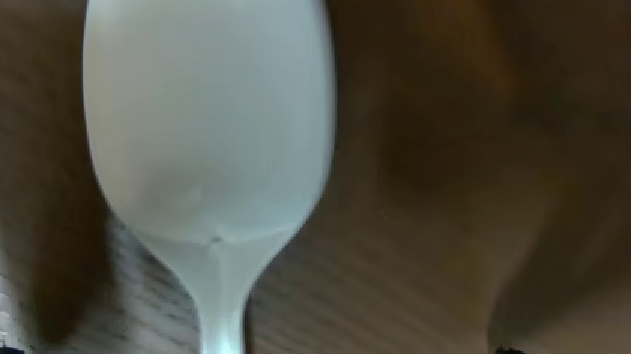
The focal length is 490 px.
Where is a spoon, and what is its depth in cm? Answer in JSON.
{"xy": [208, 56], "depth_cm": 7.1}
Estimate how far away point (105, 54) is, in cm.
7.1
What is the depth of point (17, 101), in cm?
7.5
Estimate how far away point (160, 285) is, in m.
0.091
